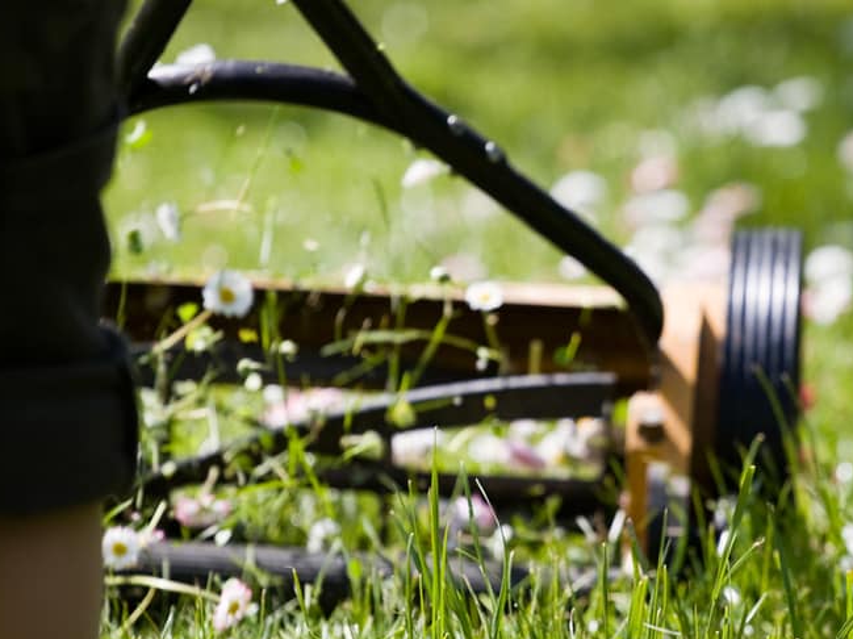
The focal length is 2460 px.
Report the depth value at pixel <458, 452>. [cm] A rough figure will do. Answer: about 223 centimetres
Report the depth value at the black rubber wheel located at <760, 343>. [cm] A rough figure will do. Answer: about 194 centimetres
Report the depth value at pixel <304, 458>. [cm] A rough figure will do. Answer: about 184 centimetres
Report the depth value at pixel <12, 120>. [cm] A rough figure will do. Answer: about 133 centimetres
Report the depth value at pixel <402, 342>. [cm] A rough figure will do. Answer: about 197 centimetres
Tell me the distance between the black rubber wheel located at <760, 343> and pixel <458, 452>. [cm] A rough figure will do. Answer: about 40 centimetres
